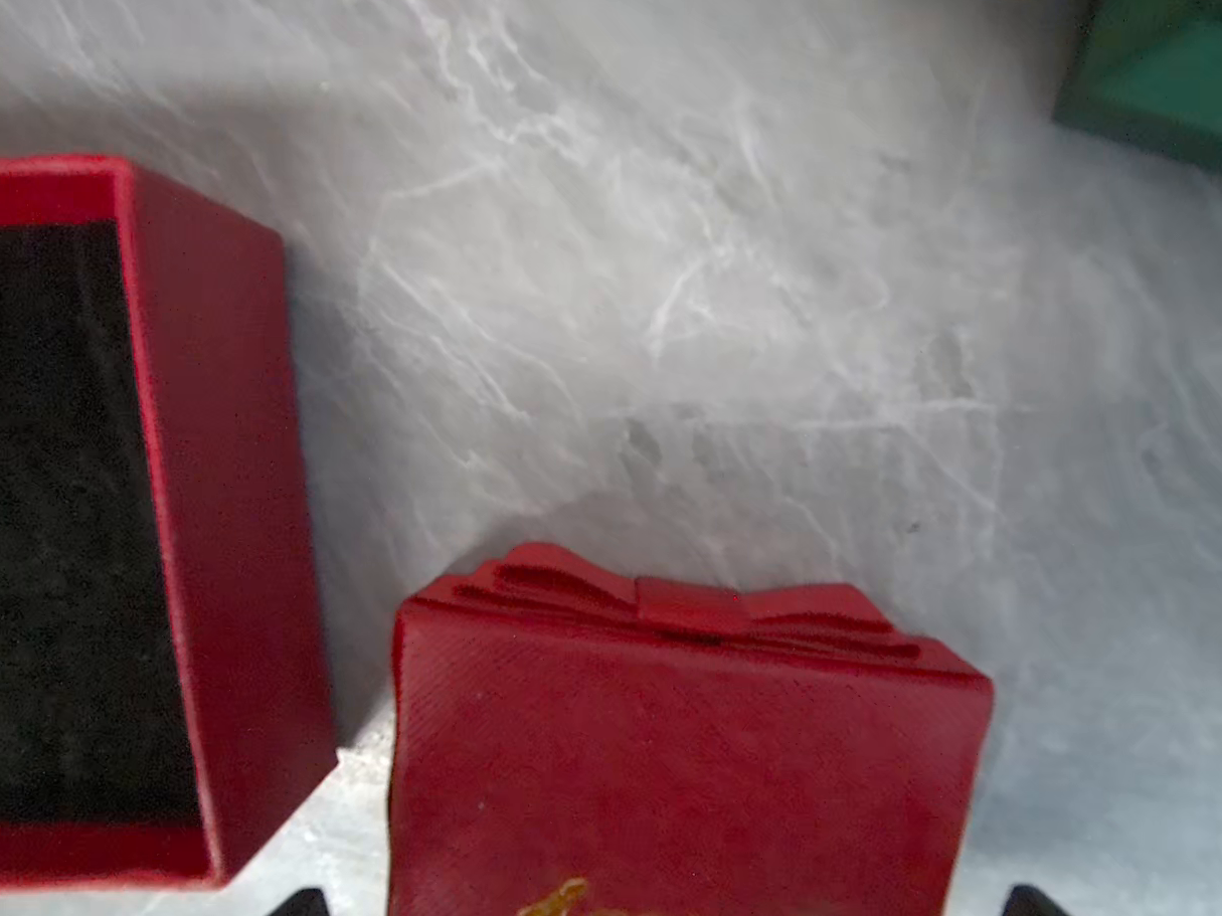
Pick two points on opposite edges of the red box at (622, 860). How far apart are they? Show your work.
Real span ≈ 8.0 cm
Opposite edges: (392, 847), (948, 880)
Span in pixels = sqrt((948 - 392)^2 + (880 - 847)^2) = 557 px
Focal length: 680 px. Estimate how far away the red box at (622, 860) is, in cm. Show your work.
Depth = focal length * real span / span in pixels = 680 * 8.0 / 557 = 9.8 cm
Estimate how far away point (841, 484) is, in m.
0.112
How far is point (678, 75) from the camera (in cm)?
10.3
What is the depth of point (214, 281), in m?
0.088
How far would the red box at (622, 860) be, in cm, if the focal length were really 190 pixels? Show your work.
Depth = focal length * real span / span in pixels = 190 * 8.0 / 557 = 2.7 cm
